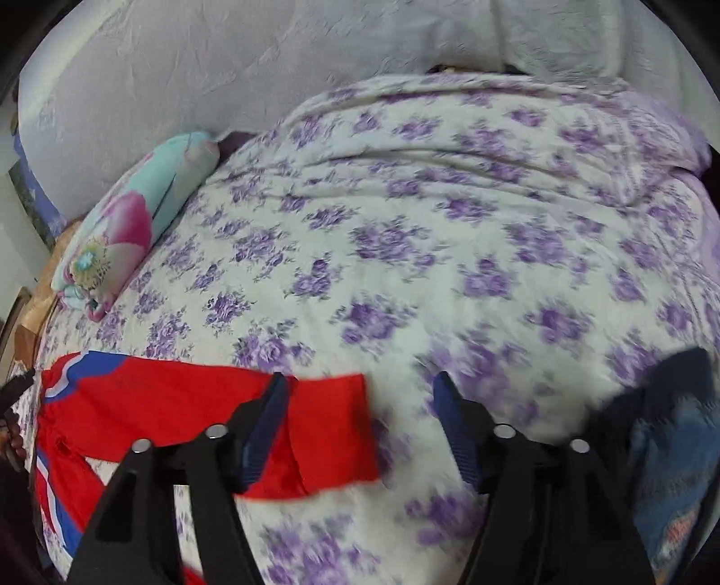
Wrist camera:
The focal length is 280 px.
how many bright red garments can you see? there's just one.
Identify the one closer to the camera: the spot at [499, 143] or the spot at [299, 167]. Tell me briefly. I'd say the spot at [499, 143].
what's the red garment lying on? a flowery sheet
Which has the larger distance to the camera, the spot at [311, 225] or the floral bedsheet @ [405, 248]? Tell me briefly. That would be the spot at [311, 225].
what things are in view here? a floral sheet, a red garment with blue and white stripes, a teal and pink flowered pillow, some blue denim, black gripper fingers
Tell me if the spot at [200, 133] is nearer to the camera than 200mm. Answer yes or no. no
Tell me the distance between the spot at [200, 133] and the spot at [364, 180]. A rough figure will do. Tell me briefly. roughly 427mm
